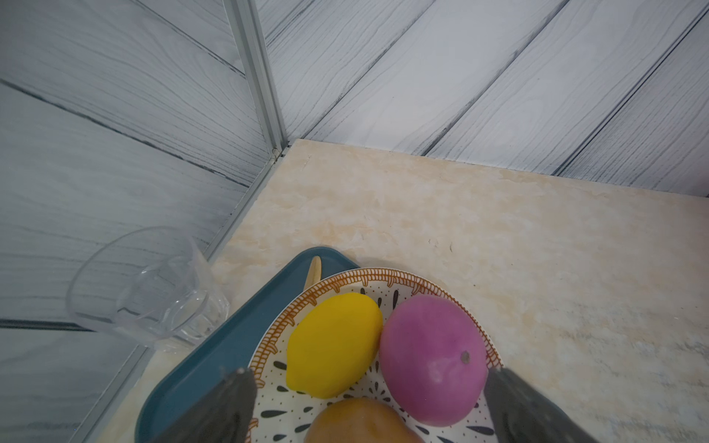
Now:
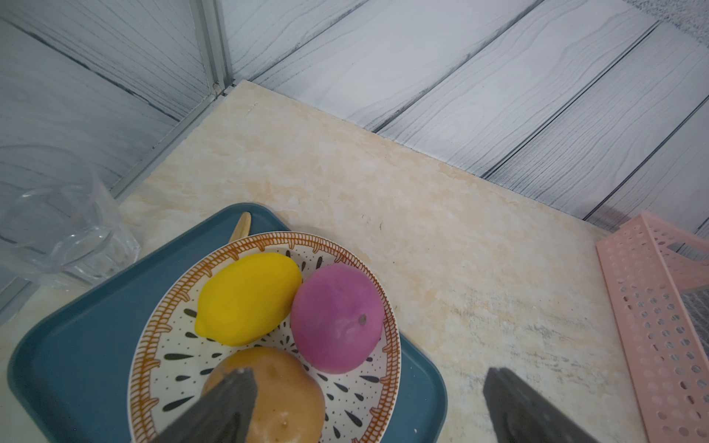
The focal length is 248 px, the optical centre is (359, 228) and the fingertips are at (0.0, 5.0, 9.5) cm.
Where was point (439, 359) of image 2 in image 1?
[561, 398]
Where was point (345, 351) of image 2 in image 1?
[451, 398]
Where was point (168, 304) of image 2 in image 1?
[260, 358]
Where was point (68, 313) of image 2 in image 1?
[177, 375]
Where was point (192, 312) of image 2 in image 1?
[281, 364]
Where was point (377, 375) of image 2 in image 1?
[489, 426]
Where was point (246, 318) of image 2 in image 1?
[334, 366]
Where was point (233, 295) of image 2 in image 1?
[320, 342]
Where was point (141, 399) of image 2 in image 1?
out of view
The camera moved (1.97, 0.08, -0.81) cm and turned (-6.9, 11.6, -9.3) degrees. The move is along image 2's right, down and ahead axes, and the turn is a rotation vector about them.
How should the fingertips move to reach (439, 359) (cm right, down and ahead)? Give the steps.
Same point in image 1: (561, 398)
Lens distortion: small, but non-square pixels can throw off triangulation
Estimated depth ≈ 27.4 cm
Right of the camera ≈ 8.9 cm
Down from the camera ≈ 13.5 cm
Offset = (right, down, depth) - fingertips = (8.9, 13.5, 27.4) - (0.0, 5.0, 9.5) = (8.9, 8.5, 17.9) cm
Between the fingers? no
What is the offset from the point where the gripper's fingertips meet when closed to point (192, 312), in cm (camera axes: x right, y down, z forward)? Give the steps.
Same point in image 1: (281, 364)
Lens distortion: small, but non-square pixels can throw off triangulation
Estimated depth ≈ 21.3 cm
Right of the camera ≈ -14.4 cm
Down from the camera ≈ 6.7 cm
Offset = (right, down, depth) - fingertips = (-14.4, 6.7, 21.3) - (0.0, 5.0, 9.5) = (-14.4, 1.7, 11.8) cm
Between the fingers? no
